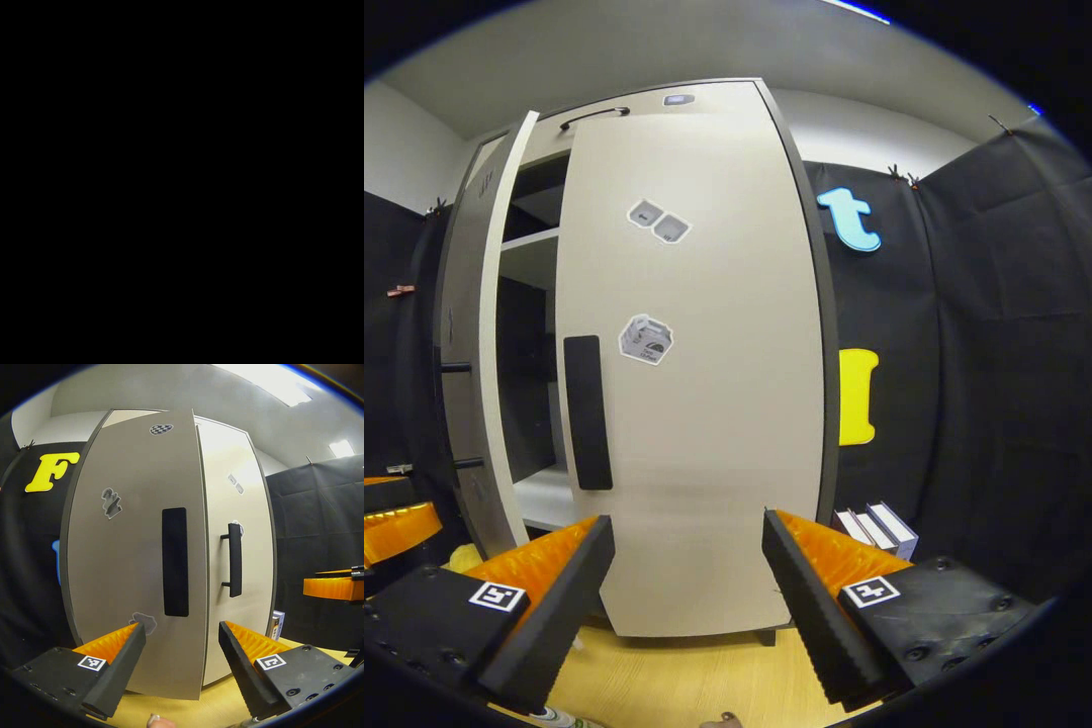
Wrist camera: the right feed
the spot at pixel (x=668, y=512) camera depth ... 30 centimeters.
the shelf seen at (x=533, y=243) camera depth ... 36 centimeters.
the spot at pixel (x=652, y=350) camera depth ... 30 centimeters.
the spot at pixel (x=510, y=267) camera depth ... 42 centimeters.
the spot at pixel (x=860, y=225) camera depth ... 91 centimeters.
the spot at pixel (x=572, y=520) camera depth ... 36 centimeters.
